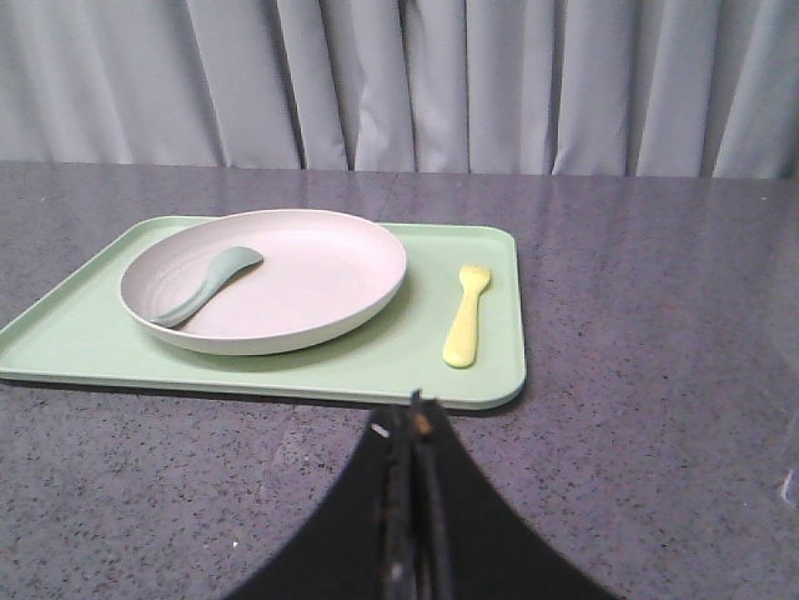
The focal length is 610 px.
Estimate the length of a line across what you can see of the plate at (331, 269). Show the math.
Real span: about 21.5 cm
Edges: (122, 298), (406, 266)
Span in the image = sqrt((406 - 122)^2 + (298 - 266)^2) = 286 px
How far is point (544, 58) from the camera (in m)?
0.704
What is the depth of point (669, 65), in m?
0.687
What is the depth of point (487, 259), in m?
0.561
